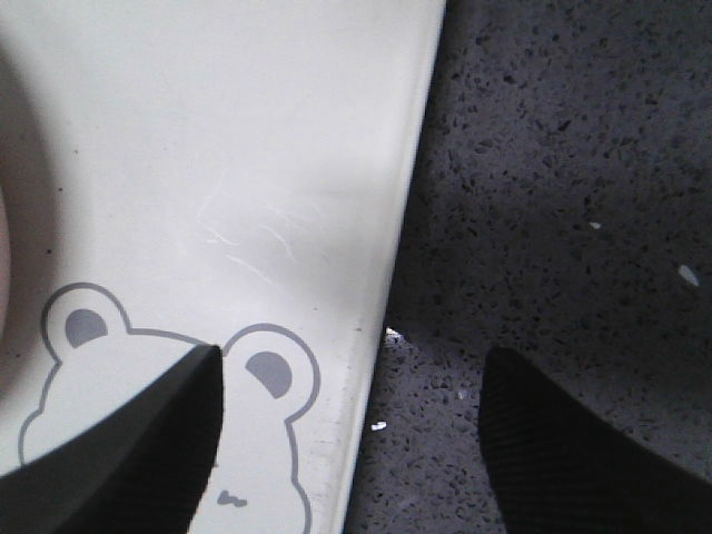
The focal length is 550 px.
**What is the current distance between the fingertips and the tray seen at (257, 167)?**
0.084 m

